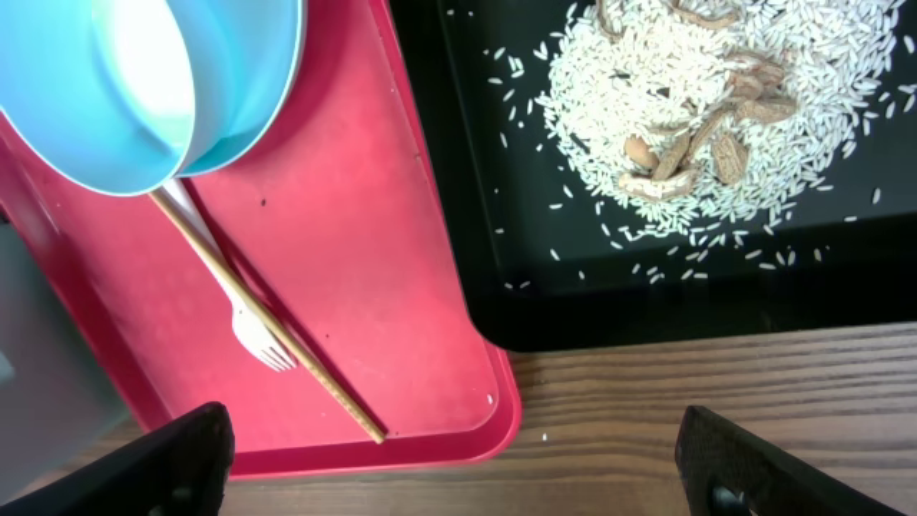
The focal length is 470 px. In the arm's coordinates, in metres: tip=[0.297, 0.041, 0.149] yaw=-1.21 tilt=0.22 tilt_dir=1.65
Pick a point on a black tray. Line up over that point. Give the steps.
Black tray: pixel (502, 184)
Spot straight below the gripper: (519, 216)
Offset right in the picture ≈ -0.010 m
Offset up in the picture ≈ 0.017 m
Picture right, in the arm's axes = (cos(yaw), sin(yaw)) = (cos(-1.21), sin(-1.21)) = (0.353, -0.936)
Picture up, in the arm's axes = (-sin(yaw), cos(yaw)) = (0.936, 0.353)
Move = offset right × picture right + offset up × picture up = -0.010 × (0.353, -0.936) + 0.017 × (0.936, 0.353) = (0.012, 0.015) m
Target = tip + move = (0.297, 0.041) + (0.012, 0.015) = (0.309, 0.056) m
Length of the move = √(0.012² + 0.015²) = 0.019 m
Lined up before the move (within 0.02 m)? 0.019 < 0.02, so yes
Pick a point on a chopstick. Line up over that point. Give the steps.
Chopstick: pixel (244, 291)
Spot straight below the gripper: (519, 216)
Offset right in the picture ≈ -0.167 m
Offset up in the picture ≈ -0.057 m
Picture right, in the arm's axes = (cos(yaw), sin(yaw)) = (cos(-1.21), sin(-1.21)) = (0.353, -0.936)
Picture up, in the arm's axes = (-sin(yaw), cos(yaw)) = (0.936, 0.353)
Move = offset right × picture right + offset up × picture up = -0.167 × (0.353, -0.936) + (-0.057) × (0.936, 0.353) = (-0.112, 0.136) m
Target = tip + move = (0.297, 0.041) + (-0.112, 0.136) = (0.185, 0.177) m
Length of the move = √((-0.112)² + 0.136²) = 0.176 m
Lined up before the move (within 0.02 m)? 0.176 ≥ 0.02, so no
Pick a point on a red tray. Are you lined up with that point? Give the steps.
Red tray: pixel (320, 209)
Spot straight below the gripper: (519, 216)
Offset right in the picture ≈ -0.112 m
Offset up in the picture ≈ -0.003 m
Picture right, in the arm's axes = (cos(yaw), sin(yaw)) = (cos(-1.21), sin(-1.21)) = (0.353, -0.936)
Picture up, in the arm's axes = (-sin(yaw), cos(yaw)) = (0.936, 0.353)
Move = offset right × picture right + offset up × picture up = -0.112 × (0.353, -0.936) + (-0.003) × (0.936, 0.353) = (-0.042, 0.104) m
Target = tip + move = (0.297, 0.041) + (-0.042, 0.104) = (0.255, 0.145) m
Length of the move = √((-0.042)² + 0.104²) = 0.112 m
Lined up (within 0.02 m)? 0.112 ≥ 0.02, so no
